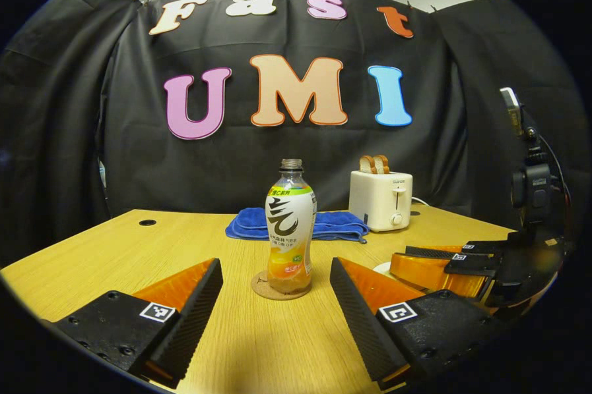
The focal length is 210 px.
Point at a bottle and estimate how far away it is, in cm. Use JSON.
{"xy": [292, 199], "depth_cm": 22.5}
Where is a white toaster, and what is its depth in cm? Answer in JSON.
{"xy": [379, 191], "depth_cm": 46.2}
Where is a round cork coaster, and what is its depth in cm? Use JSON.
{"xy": [259, 283], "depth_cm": 27.2}
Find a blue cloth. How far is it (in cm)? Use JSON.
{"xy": [338, 226], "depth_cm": 47.3}
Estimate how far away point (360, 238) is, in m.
0.425
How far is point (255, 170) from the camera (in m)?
0.732
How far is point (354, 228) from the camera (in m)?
0.457
